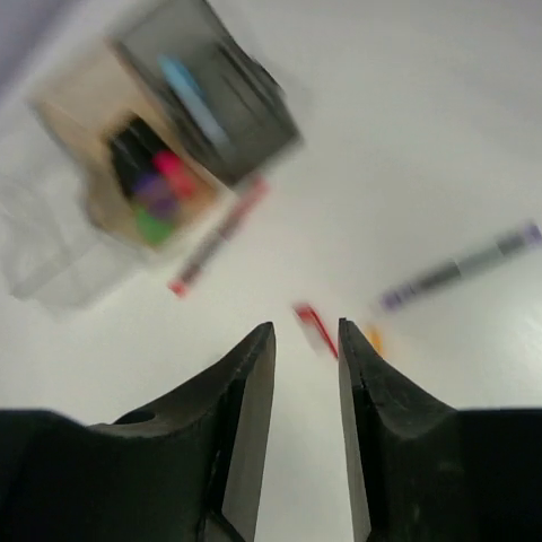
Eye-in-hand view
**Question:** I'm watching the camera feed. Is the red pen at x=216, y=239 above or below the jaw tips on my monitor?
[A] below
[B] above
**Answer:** [B]

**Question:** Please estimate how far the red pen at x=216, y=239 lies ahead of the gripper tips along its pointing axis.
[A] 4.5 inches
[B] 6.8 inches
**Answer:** [B]

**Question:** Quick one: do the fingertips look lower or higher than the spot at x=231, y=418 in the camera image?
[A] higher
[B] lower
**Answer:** [A]

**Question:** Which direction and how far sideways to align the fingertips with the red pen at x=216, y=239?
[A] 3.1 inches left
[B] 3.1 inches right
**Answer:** [A]

